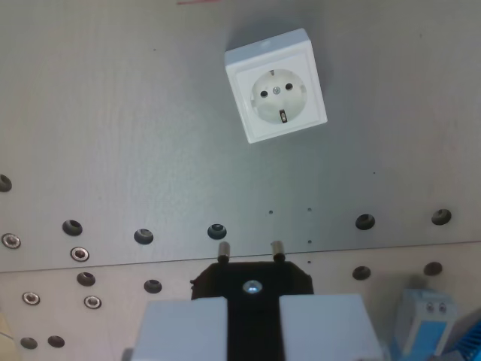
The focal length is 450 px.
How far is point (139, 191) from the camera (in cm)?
41.5
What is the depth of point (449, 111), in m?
0.382
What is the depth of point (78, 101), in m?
0.376
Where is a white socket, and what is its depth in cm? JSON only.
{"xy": [271, 71], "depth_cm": 31.8}
